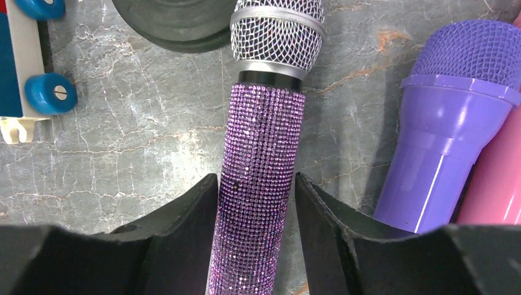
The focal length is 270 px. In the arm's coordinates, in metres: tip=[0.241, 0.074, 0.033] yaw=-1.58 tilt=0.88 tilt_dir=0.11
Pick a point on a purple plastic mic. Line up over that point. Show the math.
Purple plastic mic: at (443, 136)
Going straight down, the gripper lands at: (256, 178)
Gap right in the image ≈ 0.090 m
Gap up in the image ≈ 0.023 m
Image right, in the arm's axes = (cos(yaw), sin(yaw)) = (cos(-1.58), sin(-1.58)) = (-0.009, -1.000)
Image up, in the arm's axes = (-sin(yaw), cos(yaw)) = (1.000, -0.009)
Move = gap right * image right + gap up * image up = 0.090 * (-0.009, -1.000) + 0.023 * (1.000, -0.009) = (0.022, -0.090) m
Target = tip + move = (0.241, 0.074) + (0.022, -0.090) = (0.263, -0.016) m
Distance to move = sqrt(0.022^2 + (-0.090)^2) = 0.093 m
Lined up already (within 0.02 m)? 0.093 >= 0.02, so no
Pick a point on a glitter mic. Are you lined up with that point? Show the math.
Glitter mic: at (264, 153)
Going straight down, the gripper lands at: (256, 178)
Gap right in the image ≈ 0.007 m
Gap up in the image ≈ 0.015 m
Image right, in the arm's axes = (cos(yaw), sin(yaw)) = (cos(-1.58), sin(-1.58)) = (-0.009, -1.000)
Image up, in the arm's axes = (-sin(yaw), cos(yaw)) = (1.000, -0.009)
Move = gap right * image right + gap up * image up = 0.007 * (-0.009, -1.000) + 0.015 * (1.000, -0.009) = (0.015, -0.007) m
Target = tip + move = (0.241, 0.074) + (0.015, -0.007) = (0.256, 0.067) m
Distance to move = sqrt(0.015^2 + (-0.007)^2) = 0.017 m
Lined up (within 0.02 m)? 0.017 < 0.02, so yes
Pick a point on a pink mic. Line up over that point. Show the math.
Pink mic: at (498, 178)
Going straight down, the gripper lands at: (256, 178)
Gap right in the image ≈ 0.121 m
Gap up in the image ≈ 0.002 m
Image right, in the arm's axes = (cos(yaw), sin(yaw)) = (cos(-1.58), sin(-1.58)) = (-0.009, -1.000)
Image up, in the arm's axes = (-sin(yaw), cos(yaw)) = (1.000, -0.009)
Move = gap right * image right + gap up * image up = 0.121 * (-0.009, -1.000) + 0.002 * (1.000, -0.009) = (0.001, -0.121) m
Target = tip + move = (0.241, 0.074) + (0.001, -0.121) = (0.242, -0.047) m
Distance to move = sqrt(0.001^2 + (-0.121)^2) = 0.121 m
Lined up already (within 0.02 m)? 0.121 >= 0.02, so no
